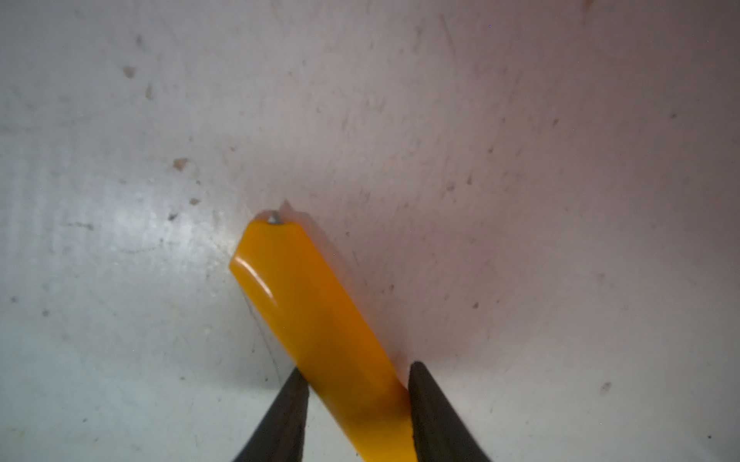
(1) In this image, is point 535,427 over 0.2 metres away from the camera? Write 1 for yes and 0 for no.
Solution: 0
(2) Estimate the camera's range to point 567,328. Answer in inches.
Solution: Roughly 4.3 inches.
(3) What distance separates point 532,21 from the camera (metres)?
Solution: About 0.069 metres from the camera.
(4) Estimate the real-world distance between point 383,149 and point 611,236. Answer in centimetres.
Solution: Roughly 9.4 centimetres in a straight line.
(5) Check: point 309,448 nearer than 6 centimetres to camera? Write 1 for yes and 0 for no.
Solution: 0
